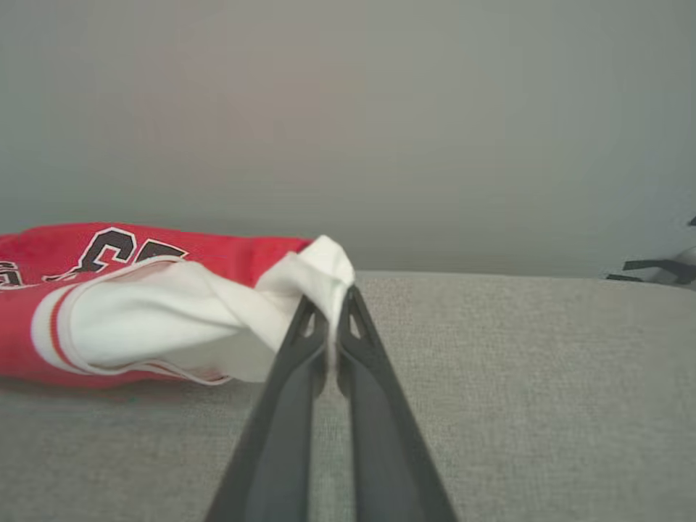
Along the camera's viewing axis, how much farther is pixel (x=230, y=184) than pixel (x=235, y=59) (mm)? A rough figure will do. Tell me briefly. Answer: It's 110 millimetres deeper.
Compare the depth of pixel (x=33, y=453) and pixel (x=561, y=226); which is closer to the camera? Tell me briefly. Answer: Pixel (x=33, y=453), by the look of it.
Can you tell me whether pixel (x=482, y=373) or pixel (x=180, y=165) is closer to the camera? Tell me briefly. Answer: Pixel (x=482, y=373) sits closer.
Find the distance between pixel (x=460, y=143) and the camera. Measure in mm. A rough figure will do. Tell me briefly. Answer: 373 millimetres.
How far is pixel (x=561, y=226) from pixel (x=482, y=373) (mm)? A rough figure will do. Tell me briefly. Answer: ~318 millimetres
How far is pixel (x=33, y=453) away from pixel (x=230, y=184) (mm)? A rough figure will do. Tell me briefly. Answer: Straight line: 318 millimetres.
